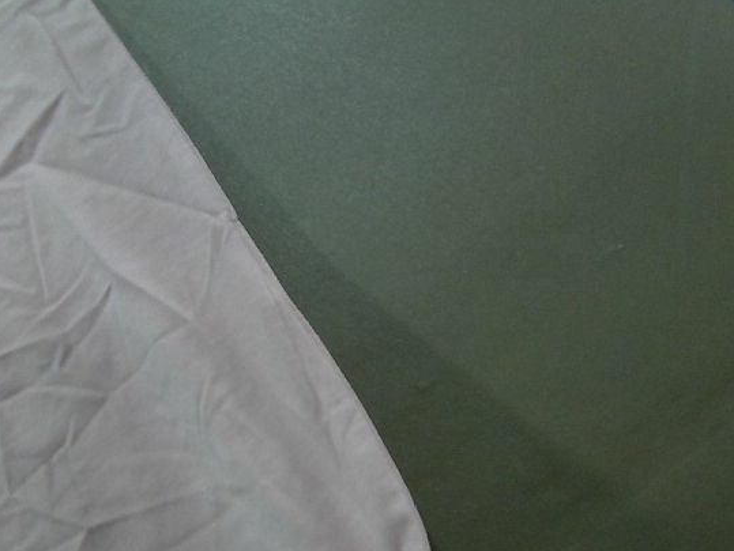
Operator: Quick sanity check: the cloth located at (108, 376) more than 30 cm out from the camera?
[A] Yes [B] No
Robot: B
Operator: Quick sanity check: the surface at (139, 464) more than 46 cm out from the camera?
[A] No [B] Yes
Robot: A
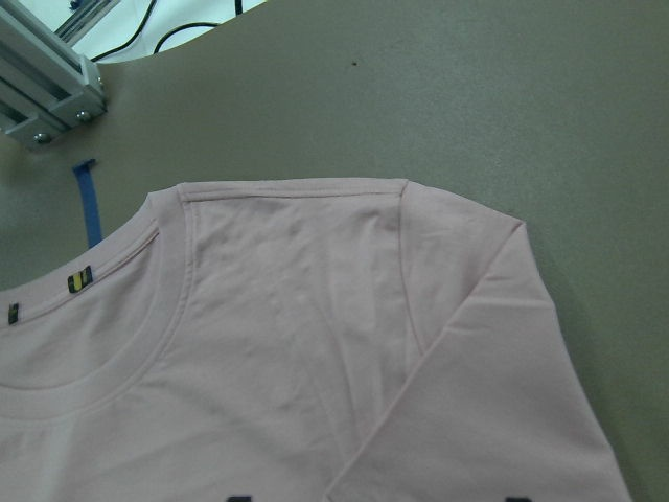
Operator: Quick sanity check: the surface at (40, 301) more than 10 cm out from the camera?
[A] Yes [B] No
Robot: A
Operator: Quick sanity check: the surface at (587, 307) more than 10 cm out from the camera?
[A] No [B] Yes
Robot: B
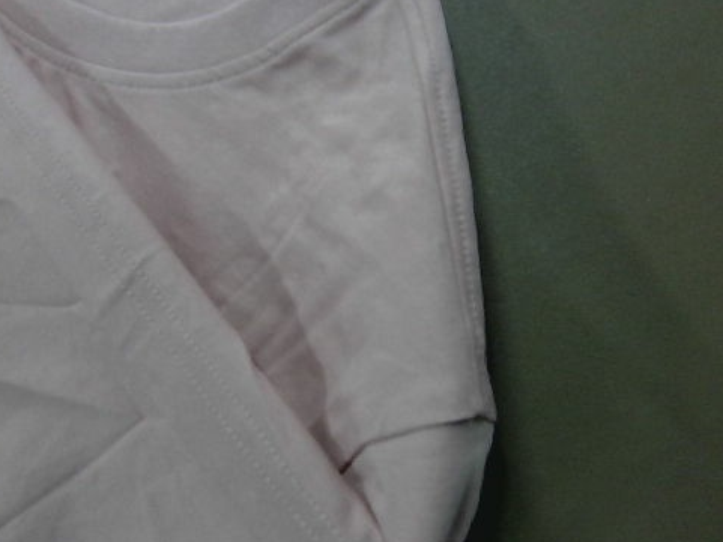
Operator: Quick sanity check: the collar located at (205, 35) more than 9 cm out from the camera?
[A] No [B] Yes
Robot: B
Operator: Quick sanity check: the surface at (465, 261) more than 30 cm out from the camera?
[A] No [B] Yes
Robot: A
